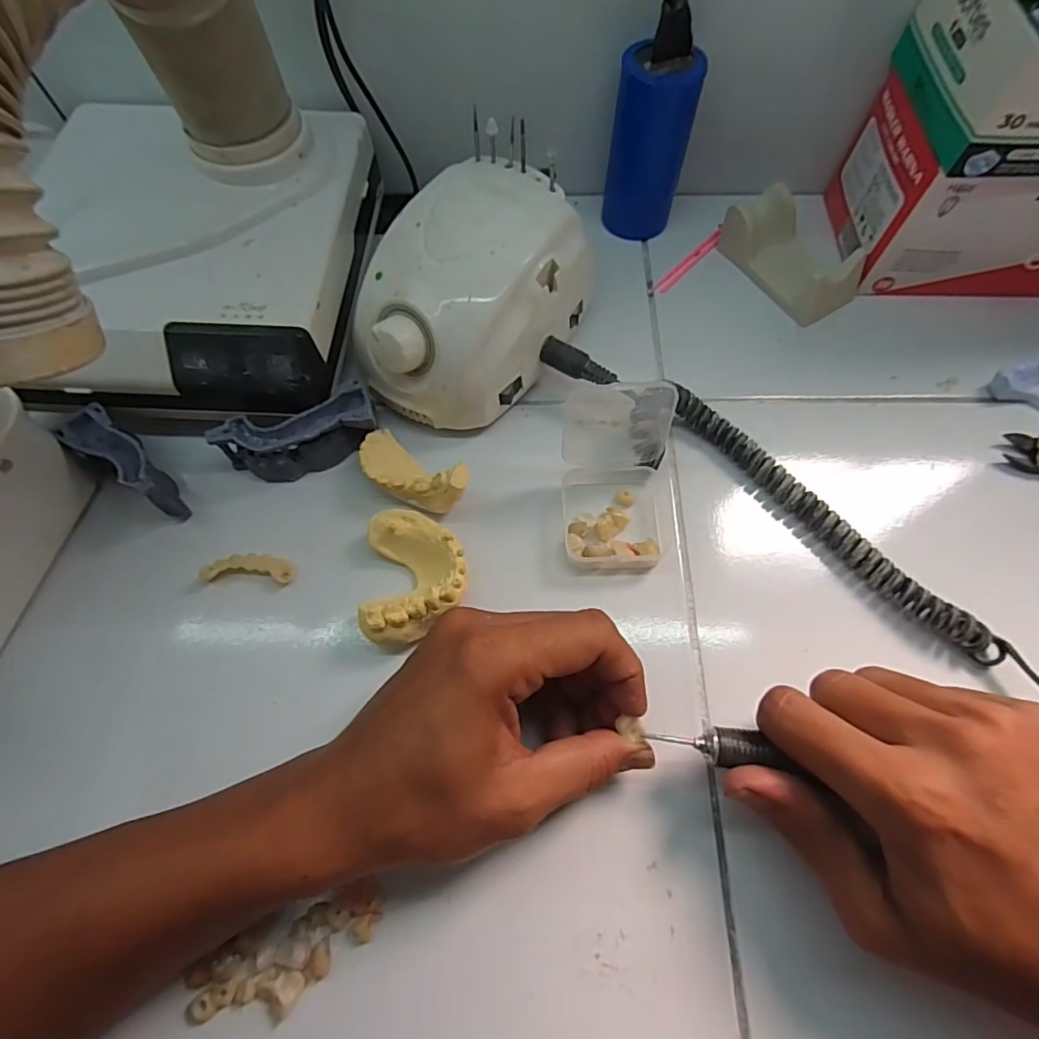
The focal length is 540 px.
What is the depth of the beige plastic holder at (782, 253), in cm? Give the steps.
Edge pixels: (731, 205), (851, 301)
Physical size ≈ 10.5 cm
Size in pixels = √((851 - 731)² + (301 - 205)²) = 154 px
Depth = focal length · physical size / size in pixels = 540 · 10.5 / 154 = 36.8 cm
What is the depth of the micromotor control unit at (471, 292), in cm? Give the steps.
Edge pixels: (557, 183), (386, 402)
Physical size ≈ 16.4 cm
Size in pixels = √((557 - 386)² + (402 - 183)²) = 278 px
Depth = focal length · physical size / size in pixels = 540 · 16.4 / 278 = 31.9 cm
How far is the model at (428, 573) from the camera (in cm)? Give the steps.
Edge pixels: (402, 508), (402, 647)
Physical size ≈ 7.2 cm
Size in pixels = 647 - 508 = 139 px
Depth = focal length · physical size / size in pixels = 540 · 7.2 / 139 = 28.0 cm
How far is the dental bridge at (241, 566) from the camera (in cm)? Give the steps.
Edge pixels: (200, 569), (295, 572)
Physical size ≈ 5.2 cm
Size in pixels = √((295 - 200)² + (572 - 569)²) = 95 px
Depth = focal length · physical size / size in pixels = 540 · 5.2 / 95 = 29.6 cm
